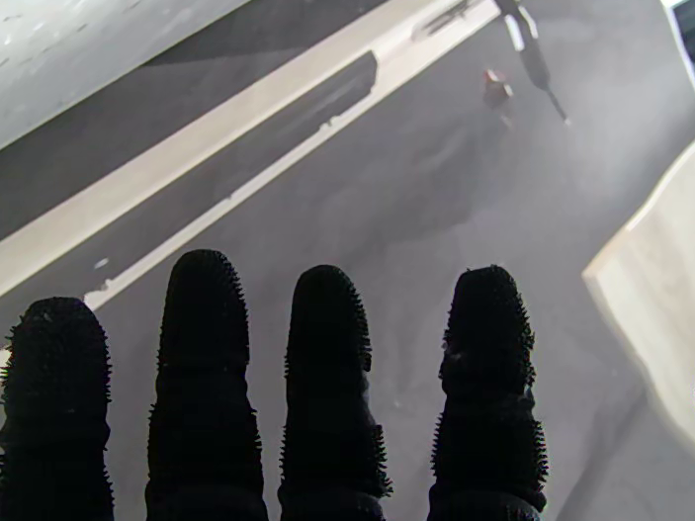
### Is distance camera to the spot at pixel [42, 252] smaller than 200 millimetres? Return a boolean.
false

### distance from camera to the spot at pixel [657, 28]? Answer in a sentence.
The z-distance from the camera to the spot at pixel [657, 28] is 1073 millimetres.

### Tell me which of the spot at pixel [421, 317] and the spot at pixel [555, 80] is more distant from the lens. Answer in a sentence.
Of the spot at pixel [421, 317] and the spot at pixel [555, 80], the one sitting further away is the spot at pixel [555, 80].

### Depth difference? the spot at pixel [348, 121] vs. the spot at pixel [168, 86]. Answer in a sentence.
The depth of the spot at pixel [348, 121] exceeds that of the spot at pixel [168, 86] by 118 millimetres.

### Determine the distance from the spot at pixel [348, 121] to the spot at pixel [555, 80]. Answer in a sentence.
The real-world distance between the spot at pixel [348, 121] and the spot at pixel [555, 80] is approximately 415 millimetres.

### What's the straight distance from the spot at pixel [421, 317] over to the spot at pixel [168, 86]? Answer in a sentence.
Going straight from the spot at pixel [421, 317] to the spot at pixel [168, 86] covers 422 millimetres.

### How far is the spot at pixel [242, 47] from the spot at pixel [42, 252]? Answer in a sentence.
The spot at pixel [42, 252] lies at a distance from the spot at pixel [242, 47] of about 312 millimetres.

